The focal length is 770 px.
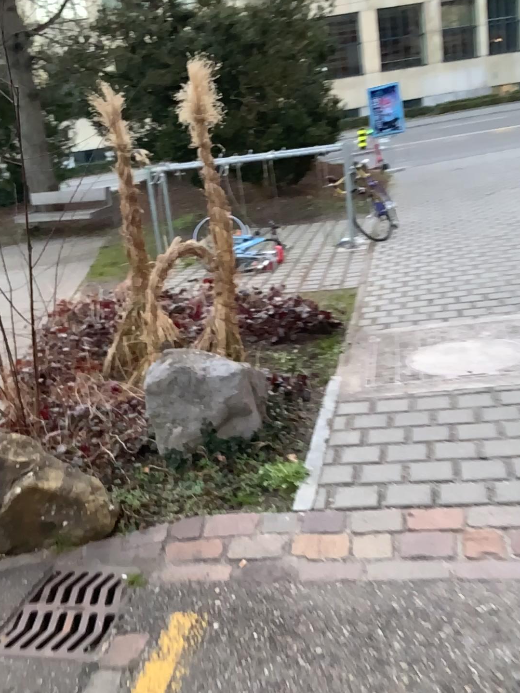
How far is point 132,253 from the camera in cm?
417

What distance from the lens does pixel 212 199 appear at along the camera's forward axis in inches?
167

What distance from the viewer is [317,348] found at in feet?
16.0

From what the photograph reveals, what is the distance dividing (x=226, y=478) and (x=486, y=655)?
1.43m

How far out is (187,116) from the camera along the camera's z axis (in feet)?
13.9

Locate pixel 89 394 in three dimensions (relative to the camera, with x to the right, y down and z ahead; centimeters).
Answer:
(-91, 26, 409)

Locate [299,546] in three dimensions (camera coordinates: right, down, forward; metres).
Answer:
(0.14, 0.71, 2.74)

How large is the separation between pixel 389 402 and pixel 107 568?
1.69 meters

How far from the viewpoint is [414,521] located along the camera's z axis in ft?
9.04

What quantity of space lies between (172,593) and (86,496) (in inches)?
26.1

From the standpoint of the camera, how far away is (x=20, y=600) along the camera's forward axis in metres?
2.65

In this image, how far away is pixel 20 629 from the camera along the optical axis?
2482mm

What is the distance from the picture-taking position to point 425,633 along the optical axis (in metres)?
2.21

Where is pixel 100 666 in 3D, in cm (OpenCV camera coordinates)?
(-48, 96, 228)

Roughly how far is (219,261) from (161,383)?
111cm

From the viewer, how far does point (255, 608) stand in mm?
2440

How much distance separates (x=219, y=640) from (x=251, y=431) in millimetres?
1336
